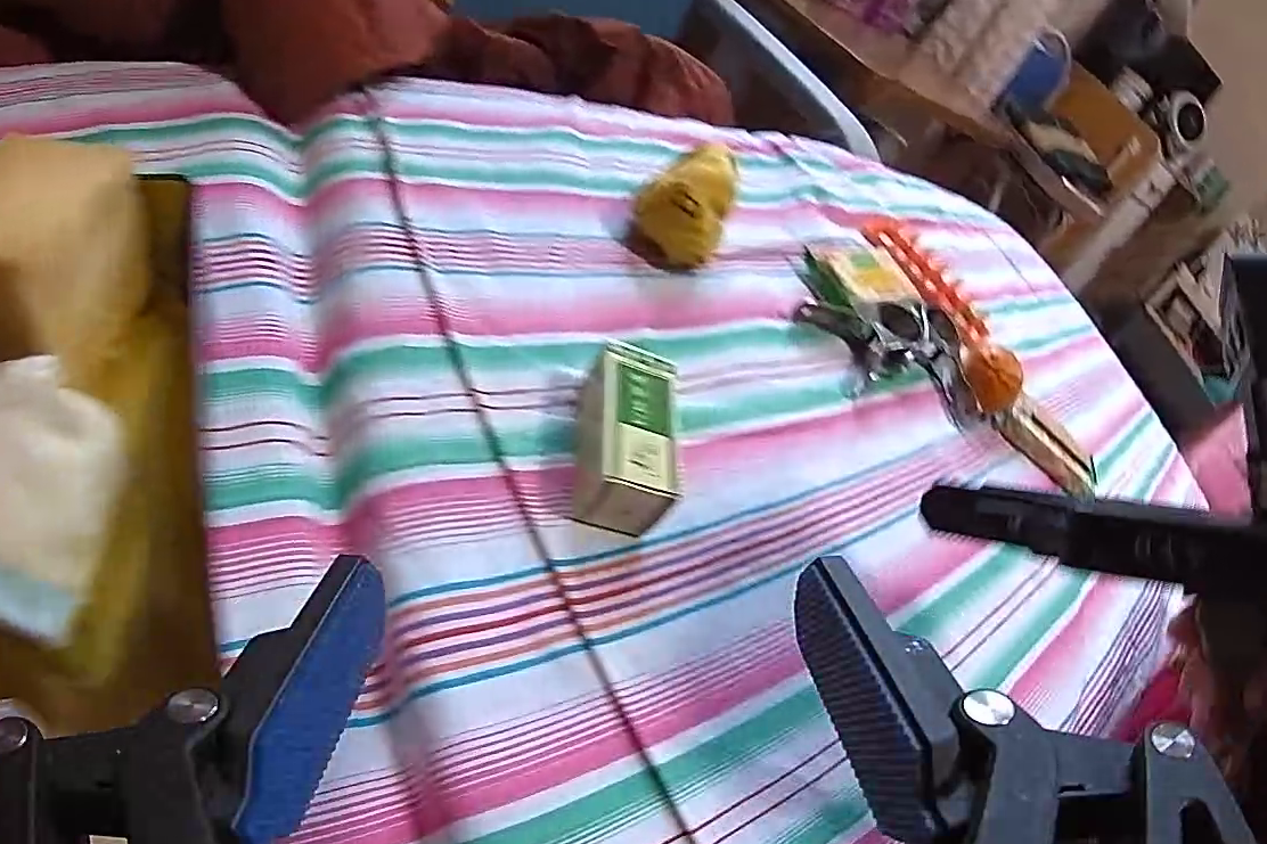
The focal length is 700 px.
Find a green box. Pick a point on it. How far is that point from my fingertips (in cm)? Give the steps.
Where the fingertips would meet: pixel (585, 557), depth: about 13.1 cm
Green box: pixel (628, 440), depth: about 24.9 cm
Forward = object depth - fingertip depth = 24.9 - 13.1 = 11.8 cm
Right of the fingertips: about 1.5 cm
Down from the fingertips: about -1.1 cm
Total distance = sqrt(forward^2 + right^2 + down^2) = sqrt(11.8^2 + 1.5^2 + (-1.1)^2) = 11.9 cm
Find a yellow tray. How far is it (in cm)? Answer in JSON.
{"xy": [147, 514], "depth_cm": 18.5}
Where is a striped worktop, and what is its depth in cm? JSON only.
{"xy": [605, 719], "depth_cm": 20.3}
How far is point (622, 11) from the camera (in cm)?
94.7
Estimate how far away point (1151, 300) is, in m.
2.02
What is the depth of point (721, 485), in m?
0.30
